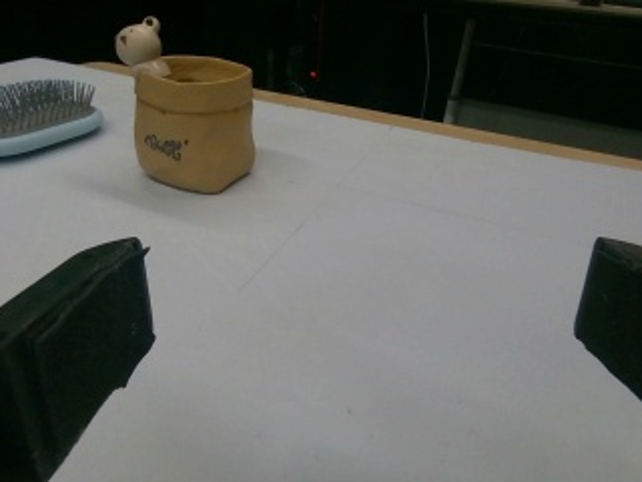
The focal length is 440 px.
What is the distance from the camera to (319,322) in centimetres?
20.7

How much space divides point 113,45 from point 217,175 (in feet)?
4.762

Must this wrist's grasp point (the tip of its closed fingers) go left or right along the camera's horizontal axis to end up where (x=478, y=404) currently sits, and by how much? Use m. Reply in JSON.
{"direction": "right", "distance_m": 0.052}

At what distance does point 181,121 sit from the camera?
276mm

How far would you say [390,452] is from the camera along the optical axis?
0.154m

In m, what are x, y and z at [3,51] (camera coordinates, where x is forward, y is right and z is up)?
(1.210, -0.882, 0.526)

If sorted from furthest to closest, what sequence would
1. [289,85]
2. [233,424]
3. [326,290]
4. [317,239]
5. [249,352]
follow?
[289,85] > [317,239] > [326,290] > [249,352] > [233,424]

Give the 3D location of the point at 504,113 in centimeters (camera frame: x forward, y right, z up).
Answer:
(160.2, 68.1, 47.2)

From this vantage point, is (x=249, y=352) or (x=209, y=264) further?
(x=209, y=264)

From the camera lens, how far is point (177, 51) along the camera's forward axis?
1465mm

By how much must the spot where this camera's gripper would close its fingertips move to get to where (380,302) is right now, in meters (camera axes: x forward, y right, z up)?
(0.108, 0.020, -0.024)

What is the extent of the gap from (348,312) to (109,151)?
0.261m

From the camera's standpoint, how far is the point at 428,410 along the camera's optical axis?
0.169 metres

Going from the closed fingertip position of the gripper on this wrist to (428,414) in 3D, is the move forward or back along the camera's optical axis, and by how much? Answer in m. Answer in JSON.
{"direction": "forward", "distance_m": 0.055}

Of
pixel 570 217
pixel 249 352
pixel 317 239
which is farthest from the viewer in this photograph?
pixel 570 217

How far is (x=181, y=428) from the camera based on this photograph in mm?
159

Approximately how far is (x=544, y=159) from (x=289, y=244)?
0.858 feet

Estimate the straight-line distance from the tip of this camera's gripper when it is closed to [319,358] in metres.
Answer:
0.089

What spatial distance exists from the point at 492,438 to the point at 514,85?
1664 millimetres

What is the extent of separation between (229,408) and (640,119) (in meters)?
1.751

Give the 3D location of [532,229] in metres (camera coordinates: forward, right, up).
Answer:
(0.284, 0.139, 0.007)

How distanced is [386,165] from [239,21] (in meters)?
1.384

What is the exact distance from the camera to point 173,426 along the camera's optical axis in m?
0.160

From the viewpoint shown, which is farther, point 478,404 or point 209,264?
point 209,264

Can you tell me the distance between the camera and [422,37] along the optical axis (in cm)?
158.2

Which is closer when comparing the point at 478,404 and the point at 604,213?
the point at 478,404

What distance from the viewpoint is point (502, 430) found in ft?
0.532
